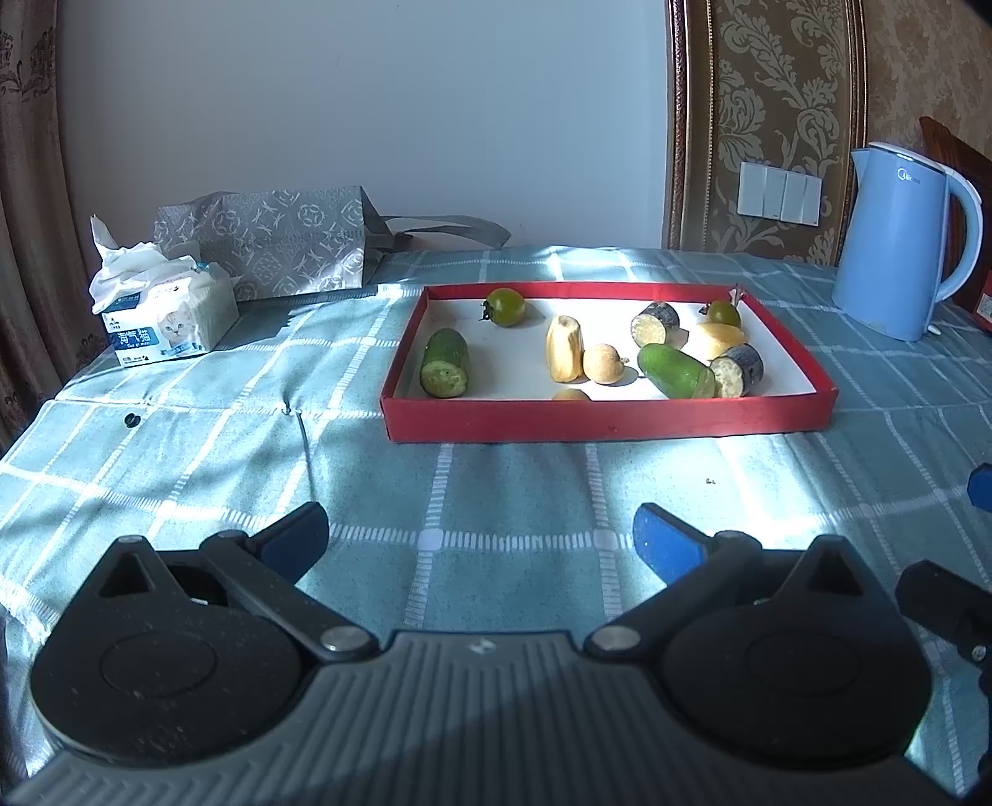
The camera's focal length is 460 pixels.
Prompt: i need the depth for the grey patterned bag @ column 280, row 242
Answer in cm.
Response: Its depth is about 47.8 cm.

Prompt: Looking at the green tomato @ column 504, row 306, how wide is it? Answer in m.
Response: That'd be about 0.037 m.

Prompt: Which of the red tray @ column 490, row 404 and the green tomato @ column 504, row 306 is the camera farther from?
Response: The farther one is the green tomato.

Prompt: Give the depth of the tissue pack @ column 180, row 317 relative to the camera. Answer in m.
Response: Its depth is about 0.379 m.

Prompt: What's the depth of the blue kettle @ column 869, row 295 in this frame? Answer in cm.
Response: The camera is 40.3 cm from the blue kettle @ column 869, row 295.

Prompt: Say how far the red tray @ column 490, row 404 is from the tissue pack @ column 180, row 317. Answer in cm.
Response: It's about 33.0 cm.

